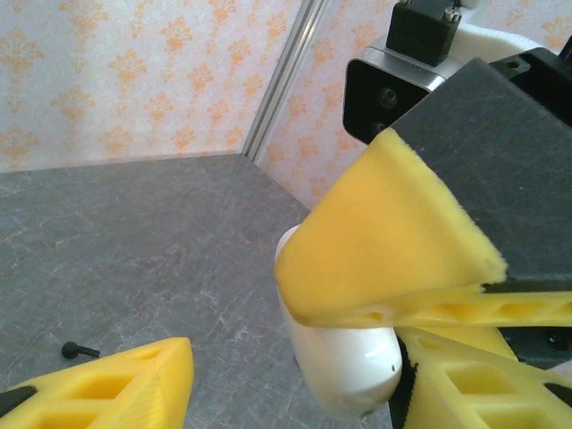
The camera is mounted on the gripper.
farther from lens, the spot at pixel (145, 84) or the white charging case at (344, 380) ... the spot at pixel (145, 84)
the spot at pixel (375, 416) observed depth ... 41.7cm
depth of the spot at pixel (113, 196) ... 53.0cm
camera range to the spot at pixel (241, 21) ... 62.4cm
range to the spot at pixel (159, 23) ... 52.1cm
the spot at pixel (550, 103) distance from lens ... 8.7cm
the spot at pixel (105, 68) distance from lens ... 50.4cm
